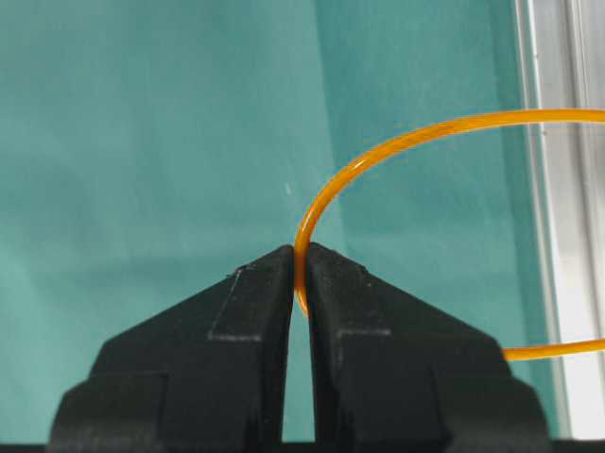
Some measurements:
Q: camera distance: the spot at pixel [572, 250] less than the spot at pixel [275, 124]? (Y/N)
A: Y
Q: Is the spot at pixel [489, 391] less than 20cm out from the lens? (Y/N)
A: Y
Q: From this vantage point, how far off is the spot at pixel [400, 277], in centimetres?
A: 28.7cm
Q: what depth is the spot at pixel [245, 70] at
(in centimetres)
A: 28.2cm
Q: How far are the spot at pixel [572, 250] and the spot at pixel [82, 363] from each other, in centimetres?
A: 24.0cm
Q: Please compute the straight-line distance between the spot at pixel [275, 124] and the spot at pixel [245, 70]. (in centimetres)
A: 2.8cm
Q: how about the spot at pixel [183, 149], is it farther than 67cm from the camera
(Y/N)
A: N
